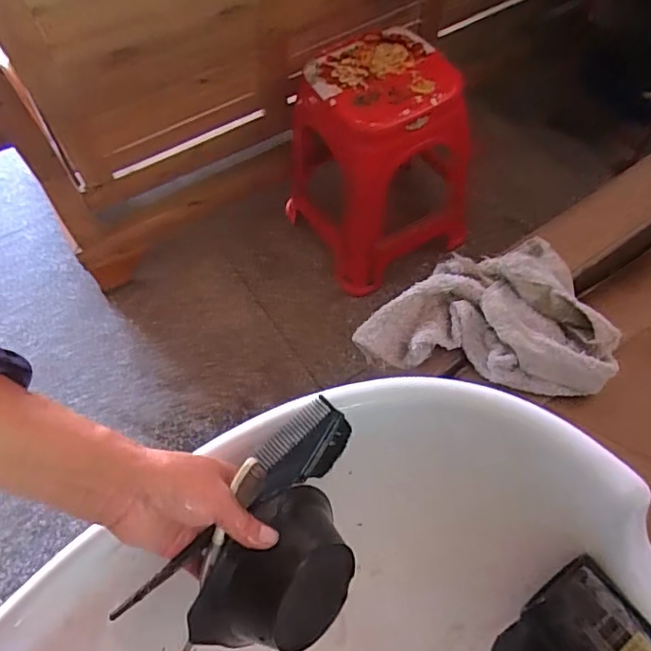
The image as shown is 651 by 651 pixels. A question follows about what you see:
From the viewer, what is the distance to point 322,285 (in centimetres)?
143.4

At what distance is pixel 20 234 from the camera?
1.56m

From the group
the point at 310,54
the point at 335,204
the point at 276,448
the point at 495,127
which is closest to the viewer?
the point at 276,448

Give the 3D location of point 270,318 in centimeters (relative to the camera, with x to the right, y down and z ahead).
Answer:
(-13.7, -1.8, 137.2)

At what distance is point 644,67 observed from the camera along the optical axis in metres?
1.61

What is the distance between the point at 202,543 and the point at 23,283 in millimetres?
1329

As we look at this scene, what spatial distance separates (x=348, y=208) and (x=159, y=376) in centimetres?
62.1

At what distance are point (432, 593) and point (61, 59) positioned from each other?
3.160ft

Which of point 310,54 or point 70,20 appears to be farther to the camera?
point 310,54

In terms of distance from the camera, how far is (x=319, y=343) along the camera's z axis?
4.368 feet

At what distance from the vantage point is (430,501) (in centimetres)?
49.7

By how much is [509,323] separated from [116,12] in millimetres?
794

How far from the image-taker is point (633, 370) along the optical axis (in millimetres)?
576

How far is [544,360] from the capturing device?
529mm

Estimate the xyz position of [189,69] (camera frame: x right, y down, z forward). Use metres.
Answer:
(-0.272, -0.512, 1.107)

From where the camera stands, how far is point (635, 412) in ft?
1.78

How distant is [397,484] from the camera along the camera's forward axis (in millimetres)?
499

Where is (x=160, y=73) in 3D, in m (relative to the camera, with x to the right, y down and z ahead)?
(-0.318, -0.485, 1.064)

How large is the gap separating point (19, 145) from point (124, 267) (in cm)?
42.8

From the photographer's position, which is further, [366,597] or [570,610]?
[366,597]

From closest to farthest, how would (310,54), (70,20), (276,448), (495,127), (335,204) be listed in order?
(276,448) < (70,20) < (310,54) < (335,204) < (495,127)

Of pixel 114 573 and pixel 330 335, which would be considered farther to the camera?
pixel 330 335

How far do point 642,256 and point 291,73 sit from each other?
0.90 meters
